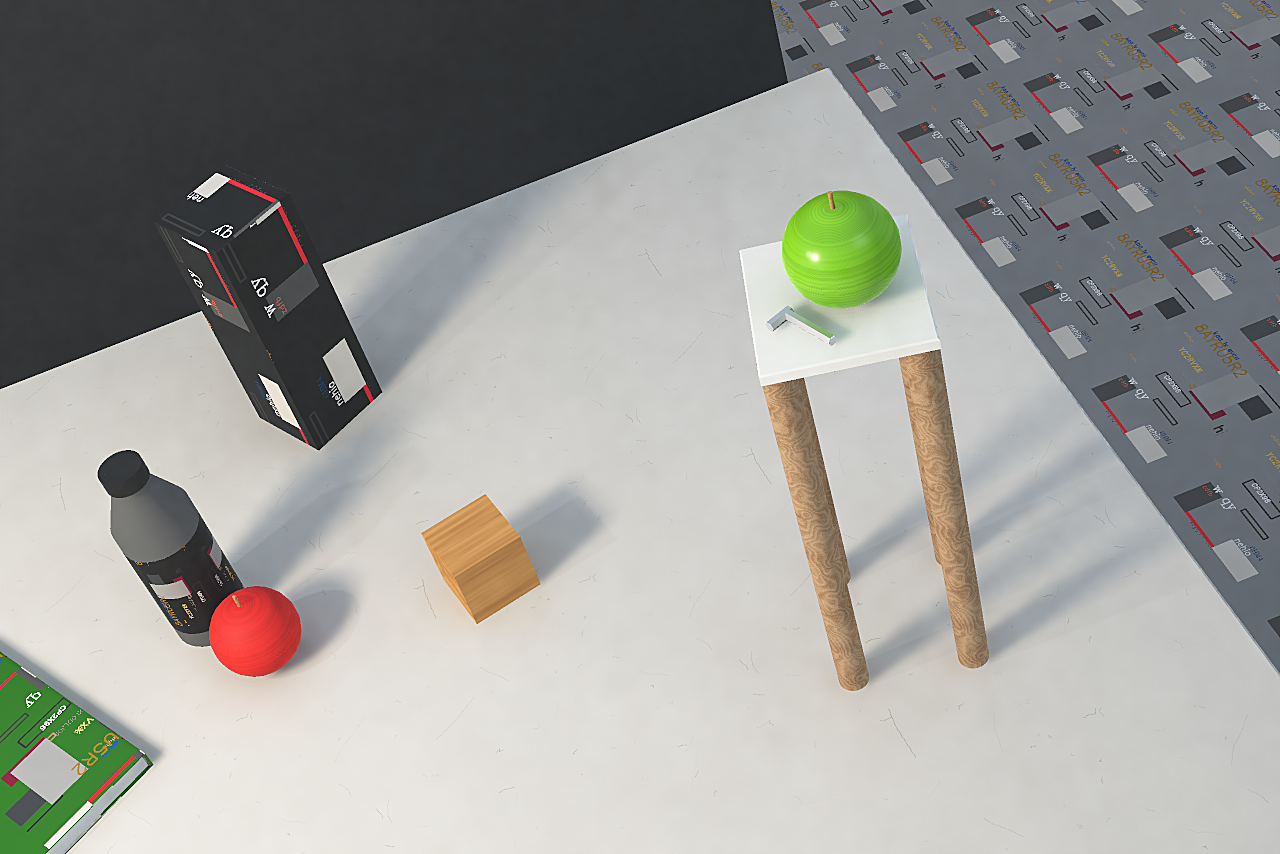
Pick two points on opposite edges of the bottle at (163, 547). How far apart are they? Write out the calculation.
Physical size ≈ 5.4 cm
Opposite edges: (133, 568), (203, 522)
Apparent size = √((203 - 133)² + (568 - 522)²) = 84 px
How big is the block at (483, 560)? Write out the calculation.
Physical size ≈ 7.0 cm
Opposite edges: (454, 513), (509, 602)
Apparent size = √((509 - 454)² + (602 - 513)²) = 105 px
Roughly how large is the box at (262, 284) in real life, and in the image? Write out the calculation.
Physical size ≈ 21.3 cm
Opposite edges: (206, 181), (341, 429)
Apparent size = √((341 - 206)² + (429 - 181)²) = 282 px
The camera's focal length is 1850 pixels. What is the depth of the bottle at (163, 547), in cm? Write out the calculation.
Distance from the camera = focal length · physical size / apparent size = 1850 · 5.4 / 84 = 118.9 cm
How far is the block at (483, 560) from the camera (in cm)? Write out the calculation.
Distance from the camera = focal length · physical size / apparent size = 1850 · 7.0 / 105 = 123.3 cm
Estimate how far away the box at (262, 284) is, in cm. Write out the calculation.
Distance from the camera = focal length · physical size / apparent size = 1850 · 21.3 / 282 = 139.7 cm
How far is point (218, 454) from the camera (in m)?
1.416
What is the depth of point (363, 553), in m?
1.308
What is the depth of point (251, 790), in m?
1.187
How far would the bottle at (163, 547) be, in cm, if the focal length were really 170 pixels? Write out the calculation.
Distance from the camera = focal length · physical size / apparent size = 170 · 5.4 / 84 = 10.9 cm
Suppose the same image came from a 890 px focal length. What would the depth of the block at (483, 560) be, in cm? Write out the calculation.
Distance from the camera = focal length · physical size / apparent size = 890 · 7.0 / 105 = 59.3 cm
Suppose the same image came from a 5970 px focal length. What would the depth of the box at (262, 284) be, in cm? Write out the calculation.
Distance from the camera = focal length · physical size / apparent size = 5970 · 21.3 / 282 = 450.9 cm
